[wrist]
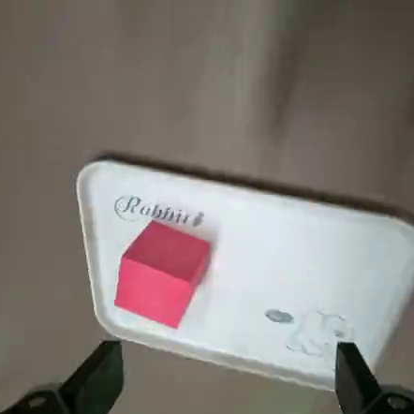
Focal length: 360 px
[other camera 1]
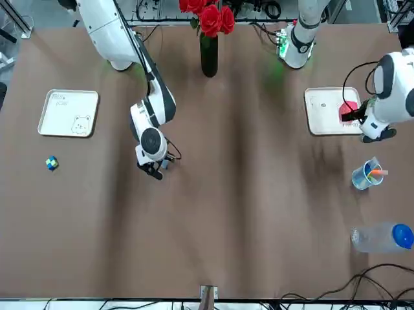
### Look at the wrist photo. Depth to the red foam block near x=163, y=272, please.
29.1 cm

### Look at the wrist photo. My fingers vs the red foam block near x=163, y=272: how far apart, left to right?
left by 6.4 cm

